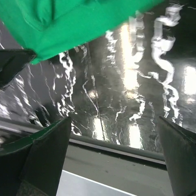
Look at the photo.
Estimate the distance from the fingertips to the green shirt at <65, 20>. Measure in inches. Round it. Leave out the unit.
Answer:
7
